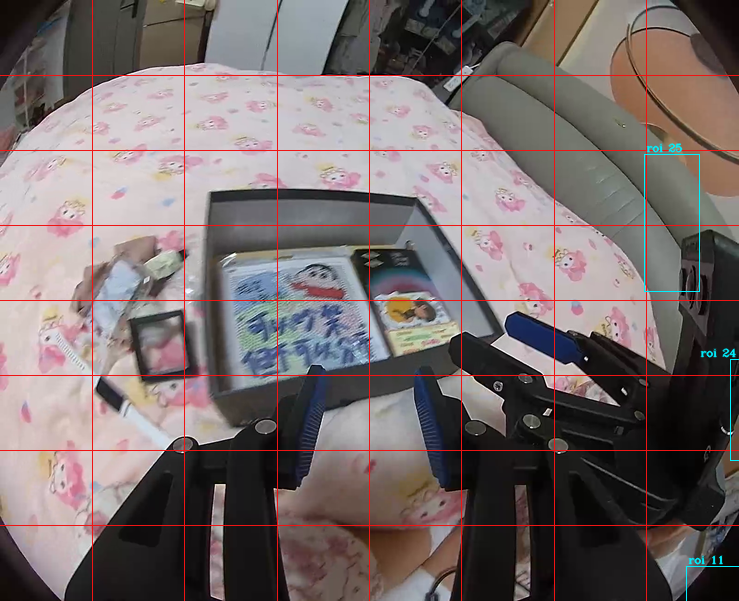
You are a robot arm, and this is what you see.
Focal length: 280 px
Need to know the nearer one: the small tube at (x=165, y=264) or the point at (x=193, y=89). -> small tube at (x=165, y=264)
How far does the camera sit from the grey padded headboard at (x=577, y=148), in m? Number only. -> 0.62
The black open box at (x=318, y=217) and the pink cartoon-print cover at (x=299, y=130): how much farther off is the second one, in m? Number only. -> 0.21
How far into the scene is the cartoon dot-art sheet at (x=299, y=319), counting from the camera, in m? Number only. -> 0.29
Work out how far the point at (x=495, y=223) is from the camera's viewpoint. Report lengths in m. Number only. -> 0.55
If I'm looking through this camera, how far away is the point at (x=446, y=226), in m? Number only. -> 0.52
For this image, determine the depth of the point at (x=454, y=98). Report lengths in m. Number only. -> 1.05
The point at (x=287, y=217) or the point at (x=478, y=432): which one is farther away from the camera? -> point at (x=287, y=217)
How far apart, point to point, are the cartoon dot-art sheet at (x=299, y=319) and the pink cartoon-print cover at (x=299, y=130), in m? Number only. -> 0.51
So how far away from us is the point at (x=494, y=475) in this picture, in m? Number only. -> 0.06
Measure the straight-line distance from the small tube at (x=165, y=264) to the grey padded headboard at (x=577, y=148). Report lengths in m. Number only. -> 1.07
